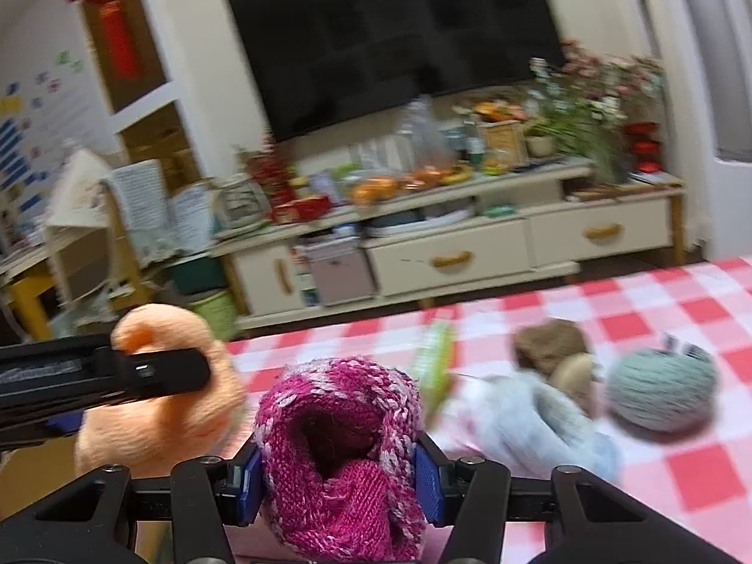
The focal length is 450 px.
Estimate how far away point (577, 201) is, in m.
1.194
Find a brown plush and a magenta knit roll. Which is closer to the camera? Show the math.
Brown plush: pixel (541, 346), depth ≈ 30.7 cm
Magenta knit roll: pixel (335, 427), depth ≈ 12.5 cm
Comparison: 12.5 < 30.7
Closer to the camera: magenta knit roll
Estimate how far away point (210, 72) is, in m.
1.538
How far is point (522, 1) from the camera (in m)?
1.103
